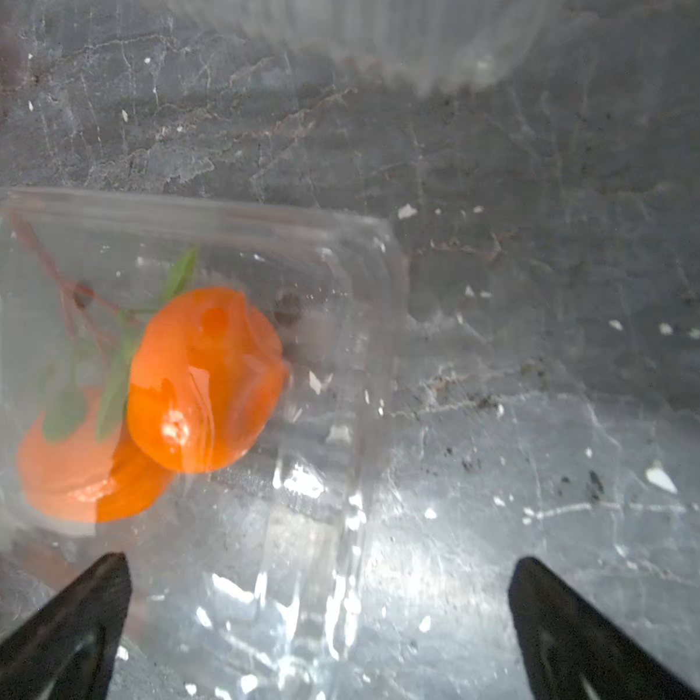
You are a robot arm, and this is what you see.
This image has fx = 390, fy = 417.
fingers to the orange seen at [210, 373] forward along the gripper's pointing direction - 51 mm
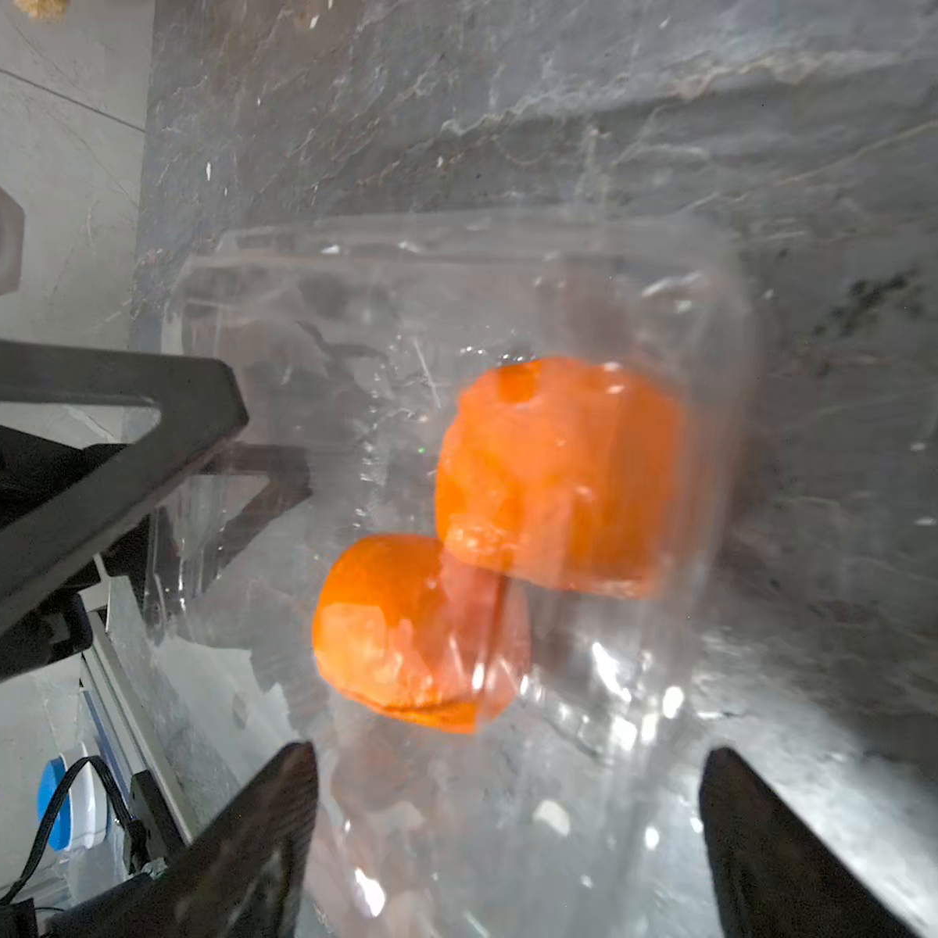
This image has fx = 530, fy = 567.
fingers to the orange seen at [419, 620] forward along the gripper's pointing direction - 33 mm
